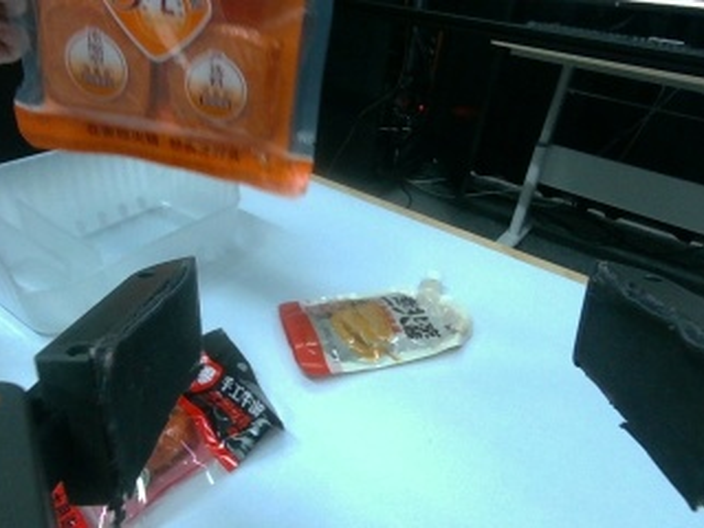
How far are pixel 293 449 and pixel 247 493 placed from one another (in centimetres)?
4.1

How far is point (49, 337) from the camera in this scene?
14.59 inches

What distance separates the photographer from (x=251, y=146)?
10.08 inches

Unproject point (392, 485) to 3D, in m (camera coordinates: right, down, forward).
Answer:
(0.025, 0.139, 0.300)

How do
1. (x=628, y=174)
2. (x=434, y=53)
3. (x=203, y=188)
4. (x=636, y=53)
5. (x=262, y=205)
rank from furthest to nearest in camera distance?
(x=434, y=53), (x=628, y=174), (x=636, y=53), (x=262, y=205), (x=203, y=188)

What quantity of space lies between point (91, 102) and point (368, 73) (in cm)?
152.2

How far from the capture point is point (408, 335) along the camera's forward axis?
1.307 ft

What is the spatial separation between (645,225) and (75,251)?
7.227ft

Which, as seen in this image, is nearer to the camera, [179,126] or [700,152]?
[179,126]

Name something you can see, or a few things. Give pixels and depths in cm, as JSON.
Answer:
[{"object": "red-black packet", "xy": [205, 423], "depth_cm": 30.5}]

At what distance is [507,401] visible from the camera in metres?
0.368

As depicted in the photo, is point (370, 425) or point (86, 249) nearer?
point (370, 425)

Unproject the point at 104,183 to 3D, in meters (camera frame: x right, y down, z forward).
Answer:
(-0.263, -0.085, 0.499)

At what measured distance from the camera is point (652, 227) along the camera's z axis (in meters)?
2.020

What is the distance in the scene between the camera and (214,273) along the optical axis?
46.6cm

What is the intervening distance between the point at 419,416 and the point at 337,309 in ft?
0.379

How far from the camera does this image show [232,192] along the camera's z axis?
1.637ft

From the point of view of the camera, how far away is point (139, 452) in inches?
2.80
